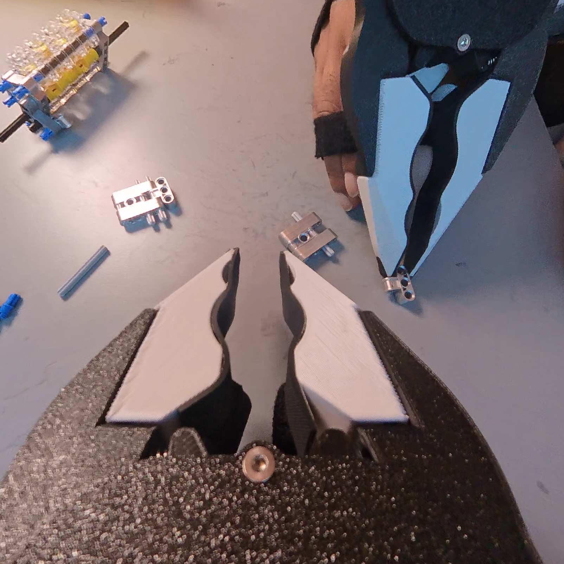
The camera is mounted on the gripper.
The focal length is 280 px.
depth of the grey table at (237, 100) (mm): 238
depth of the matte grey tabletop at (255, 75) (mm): 251
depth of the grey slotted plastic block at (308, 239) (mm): 188
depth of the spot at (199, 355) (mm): 77
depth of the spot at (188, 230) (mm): 190
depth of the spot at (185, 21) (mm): 274
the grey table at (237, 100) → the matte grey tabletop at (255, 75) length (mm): 35
